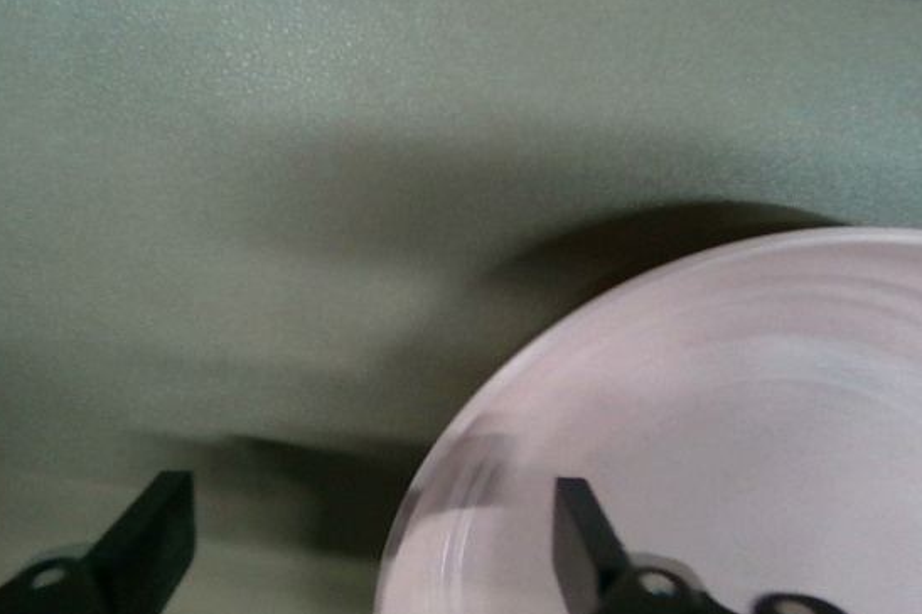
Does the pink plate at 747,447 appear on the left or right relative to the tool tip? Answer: right
